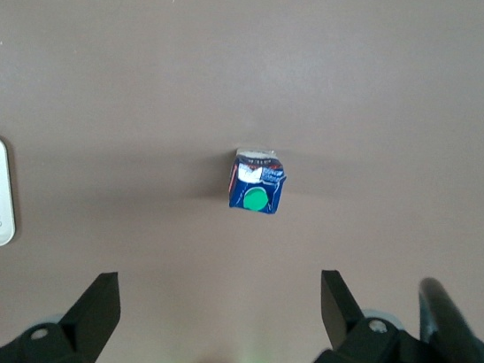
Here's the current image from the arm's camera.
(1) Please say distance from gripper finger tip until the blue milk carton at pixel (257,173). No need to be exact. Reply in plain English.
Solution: Distance is 33 cm.
